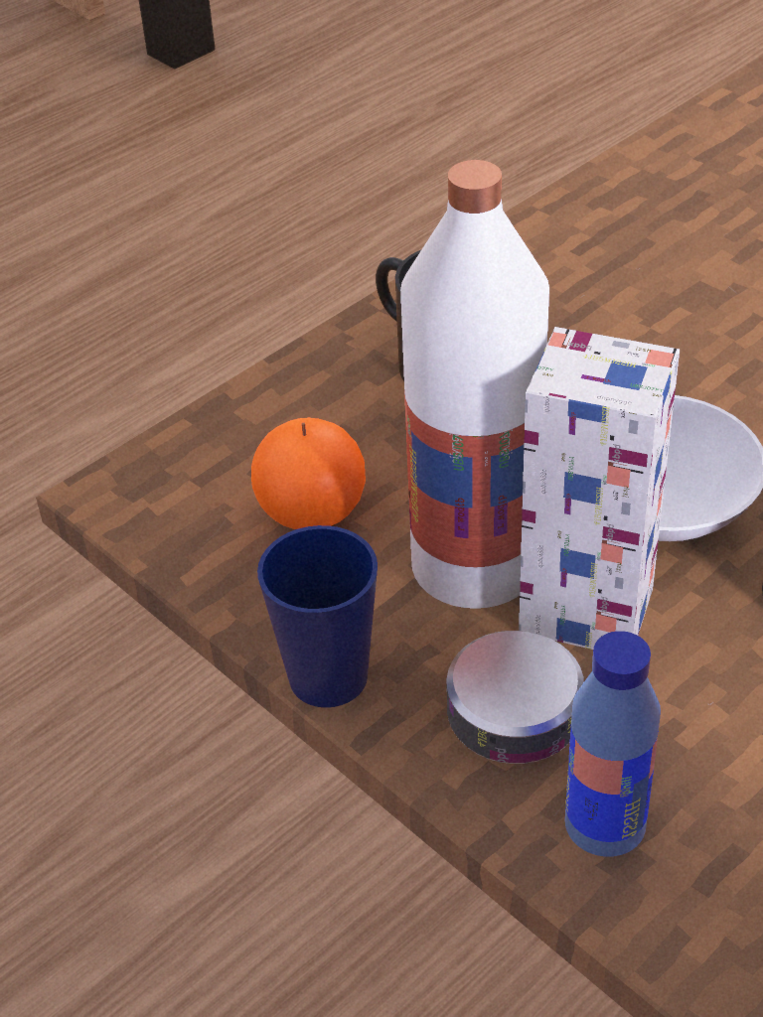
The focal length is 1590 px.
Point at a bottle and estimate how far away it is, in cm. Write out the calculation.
Position in the image: (612, 748)
Opposite edges: (570, 740), (655, 747)
Size in the image = √((655 − 570)² + (747 − 740)²) = 85 px
Physical size ≈ 4.6 cm
Distance from the camera = focal length × physical size / size in the image = 1590 × 4.6 / 85 = 86.0 cm
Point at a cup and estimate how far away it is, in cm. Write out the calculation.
Position in the image: (323, 635)
Opposite edges: (305, 702), (321, 525)
Size in the image = √((321 − 305)² + (702 − 525)²) = 178 px
Physical size ≈ 11.6 cm
Distance from the camera = focal length × physical size / size in the image = 1590 × 11.6 / 178 = 103.6 cm
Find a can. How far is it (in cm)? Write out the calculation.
Position in the image: (513, 696)
Opposite edges: (496, 761), (526, 631)
Size in the image = √((526 − 496)² + (761 − 631)²) = 133 px
Physical size ≈ 8.7 cm
Distance from the camera = focal length × physical size / size in the image = 1590 × 8.7 / 133 = 104.0 cm
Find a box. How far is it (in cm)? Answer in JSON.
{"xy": [593, 484], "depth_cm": 94.2}
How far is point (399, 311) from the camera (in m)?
1.204
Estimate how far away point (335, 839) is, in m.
1.814
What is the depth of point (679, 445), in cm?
116.3
